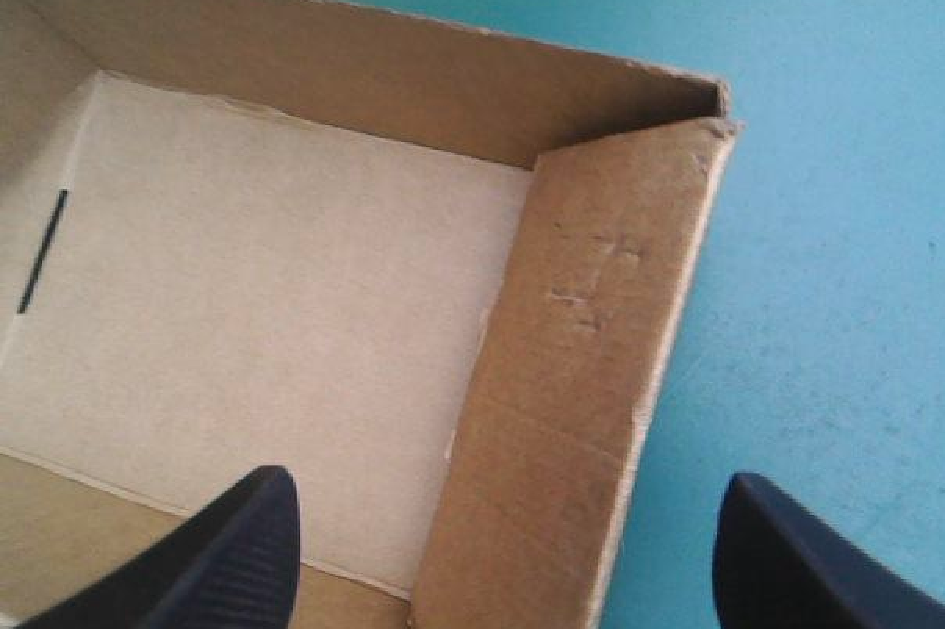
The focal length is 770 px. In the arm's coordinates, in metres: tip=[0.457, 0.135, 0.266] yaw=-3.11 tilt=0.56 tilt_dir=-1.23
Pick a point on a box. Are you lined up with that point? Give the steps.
Box: at (373, 251)
Where the gripper would land: (588, 483)
Offset right in the image ≈ -0.090 m
Offset up in the image ≈ 0.094 m
Image right, in the arm's axes = (cos(yaw), sin(yaw)) = (cos(-3.11), sin(-3.11)) = (-1.000, -0.032)
Image up, in the arm's axes = (-sin(yaw), cos(yaw)) = (0.032, -1.000)
Move = offset right × image right + offset up × image up = -0.090 × (-1.000, -0.032) + 0.094 × (0.032, -1.000) = (0.093, -0.091) m
Goal = tip + move = (0.457, 0.135) + (0.093, -0.091) = (0.550, 0.044) m
Distance to move = √(0.093² + (-0.091)²) = 0.130 m
Lined up (within 0.02 m)? 0.130 ≥ 0.02, so no
